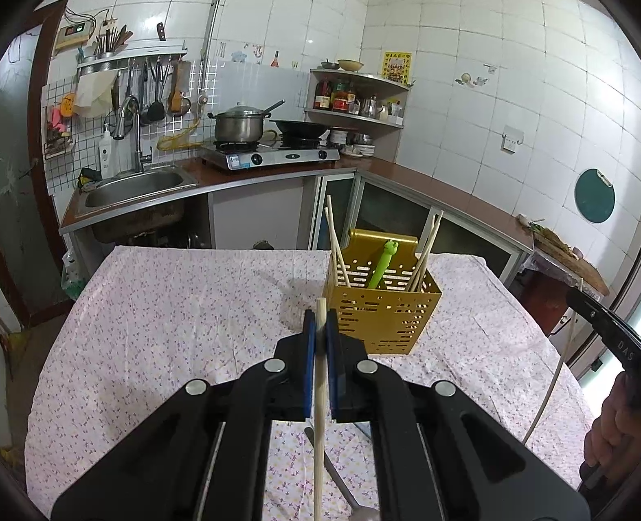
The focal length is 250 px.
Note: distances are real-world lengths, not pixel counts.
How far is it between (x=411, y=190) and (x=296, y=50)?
49.47 inches

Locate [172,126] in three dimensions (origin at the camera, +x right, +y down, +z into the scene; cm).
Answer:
(-79.4, -71.3, 103.6)

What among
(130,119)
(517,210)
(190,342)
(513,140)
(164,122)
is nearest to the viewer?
(190,342)

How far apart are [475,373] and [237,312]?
42.2 centimetres

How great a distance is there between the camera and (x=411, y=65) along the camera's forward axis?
4.576 ft

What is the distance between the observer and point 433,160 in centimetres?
160.7

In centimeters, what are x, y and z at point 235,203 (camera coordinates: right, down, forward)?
(-37.6, -25.1, 104.5)

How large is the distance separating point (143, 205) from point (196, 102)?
2.516ft

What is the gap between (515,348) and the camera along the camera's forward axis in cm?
39.0

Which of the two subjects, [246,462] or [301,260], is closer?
[246,462]

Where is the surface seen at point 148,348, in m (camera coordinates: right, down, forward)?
(-0.255, 0.132, 0.294)

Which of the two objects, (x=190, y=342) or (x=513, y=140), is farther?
(x=513, y=140)

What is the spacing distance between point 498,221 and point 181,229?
5.629ft

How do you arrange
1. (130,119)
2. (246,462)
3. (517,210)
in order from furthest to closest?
(517,210) → (130,119) → (246,462)

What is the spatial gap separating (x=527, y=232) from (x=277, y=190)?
1399mm

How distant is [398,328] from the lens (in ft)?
1.122

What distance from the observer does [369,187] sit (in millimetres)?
1464

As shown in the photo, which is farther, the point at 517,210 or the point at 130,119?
the point at 517,210

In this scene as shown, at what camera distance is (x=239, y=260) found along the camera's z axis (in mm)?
514

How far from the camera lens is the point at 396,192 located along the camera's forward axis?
1.319 meters

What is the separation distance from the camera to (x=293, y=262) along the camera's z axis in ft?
1.752

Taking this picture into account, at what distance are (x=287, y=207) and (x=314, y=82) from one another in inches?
41.74

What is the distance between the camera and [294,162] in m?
1.178
